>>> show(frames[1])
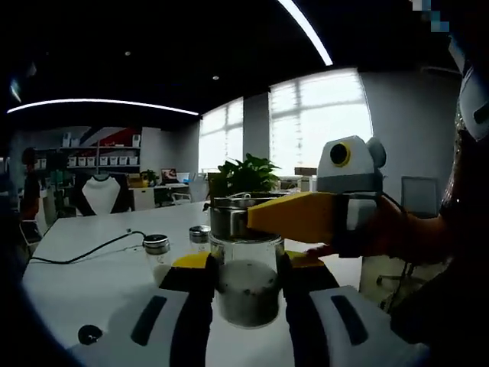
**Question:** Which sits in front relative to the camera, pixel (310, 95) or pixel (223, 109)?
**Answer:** Pixel (310, 95).

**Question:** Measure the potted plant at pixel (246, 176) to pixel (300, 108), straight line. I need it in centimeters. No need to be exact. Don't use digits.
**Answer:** Two hundred four centimetres.

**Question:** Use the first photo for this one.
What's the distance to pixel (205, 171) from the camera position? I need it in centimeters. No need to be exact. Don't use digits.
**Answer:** Four hundred sixteen centimetres.

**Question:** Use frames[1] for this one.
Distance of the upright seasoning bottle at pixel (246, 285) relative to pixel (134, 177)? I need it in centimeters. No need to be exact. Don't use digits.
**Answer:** Three hundred seventeen centimetres.

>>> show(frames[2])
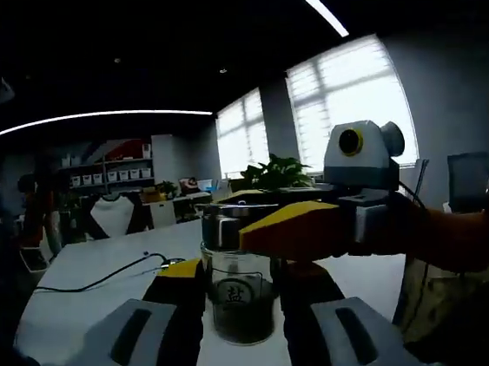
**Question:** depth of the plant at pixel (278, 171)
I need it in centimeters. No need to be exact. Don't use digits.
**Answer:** Ninety-six centimetres.

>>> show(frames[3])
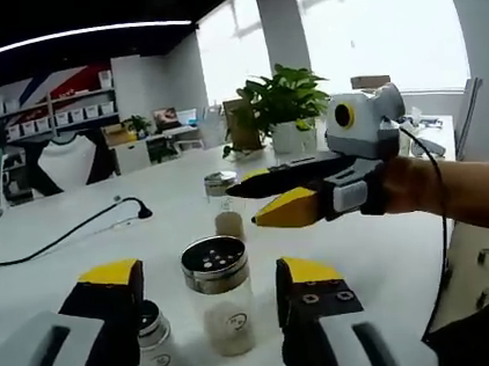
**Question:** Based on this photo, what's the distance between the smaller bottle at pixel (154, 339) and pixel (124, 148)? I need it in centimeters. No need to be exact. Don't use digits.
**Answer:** Two hundred eighty-seven centimetres.

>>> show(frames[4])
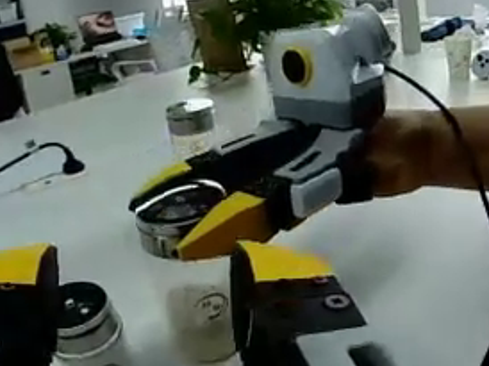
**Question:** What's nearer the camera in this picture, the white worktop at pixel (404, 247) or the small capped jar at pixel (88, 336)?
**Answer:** The small capped jar.

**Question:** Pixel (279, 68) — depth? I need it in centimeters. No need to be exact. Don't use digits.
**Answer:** Twenty-six centimetres.

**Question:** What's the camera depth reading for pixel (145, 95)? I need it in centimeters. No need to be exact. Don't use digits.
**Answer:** One hundred five centimetres.

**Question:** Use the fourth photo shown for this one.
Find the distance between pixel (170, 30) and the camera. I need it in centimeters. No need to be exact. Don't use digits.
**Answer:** One hundred seventy-three centimetres.

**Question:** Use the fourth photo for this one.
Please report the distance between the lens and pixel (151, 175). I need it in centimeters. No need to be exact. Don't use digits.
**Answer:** Fifty-four centimetres.

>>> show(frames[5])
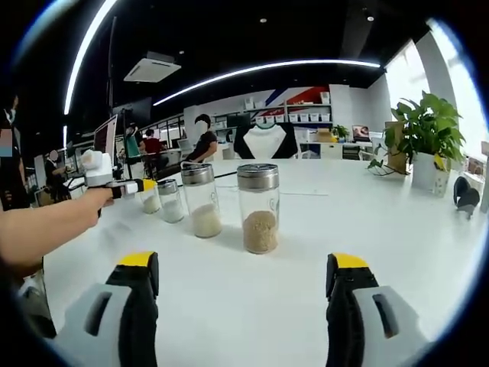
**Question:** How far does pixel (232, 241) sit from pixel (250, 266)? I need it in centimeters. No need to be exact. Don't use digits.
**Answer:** Seven centimetres.

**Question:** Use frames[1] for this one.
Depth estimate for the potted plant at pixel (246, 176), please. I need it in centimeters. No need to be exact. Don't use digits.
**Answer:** Ninety-six centimetres.

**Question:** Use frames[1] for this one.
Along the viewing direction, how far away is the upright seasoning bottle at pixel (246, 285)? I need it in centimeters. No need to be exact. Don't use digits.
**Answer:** Eight centimetres.

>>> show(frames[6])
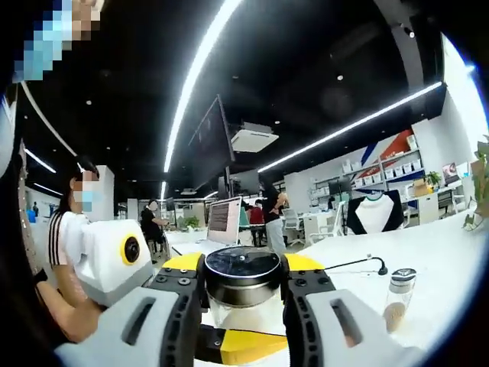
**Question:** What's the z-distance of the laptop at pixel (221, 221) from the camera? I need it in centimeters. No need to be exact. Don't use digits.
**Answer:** Eighty-eight centimetres.

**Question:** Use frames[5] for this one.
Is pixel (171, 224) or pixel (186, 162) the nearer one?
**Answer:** Pixel (171, 224).

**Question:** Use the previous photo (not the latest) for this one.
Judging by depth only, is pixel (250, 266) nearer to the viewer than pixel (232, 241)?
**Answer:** Yep.

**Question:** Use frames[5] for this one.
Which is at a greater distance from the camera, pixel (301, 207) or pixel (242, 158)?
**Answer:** Pixel (242, 158).

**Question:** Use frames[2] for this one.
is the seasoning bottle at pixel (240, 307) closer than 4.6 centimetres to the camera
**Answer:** Nope.

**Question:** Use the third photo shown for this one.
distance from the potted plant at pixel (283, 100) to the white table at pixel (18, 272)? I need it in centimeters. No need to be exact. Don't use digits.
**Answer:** One hundred one centimetres.

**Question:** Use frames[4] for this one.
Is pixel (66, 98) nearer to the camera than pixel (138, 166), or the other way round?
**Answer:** Pixel (138, 166).

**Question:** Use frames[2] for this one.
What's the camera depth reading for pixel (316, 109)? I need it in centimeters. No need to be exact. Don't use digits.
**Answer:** Two hundred thirty-six centimetres.

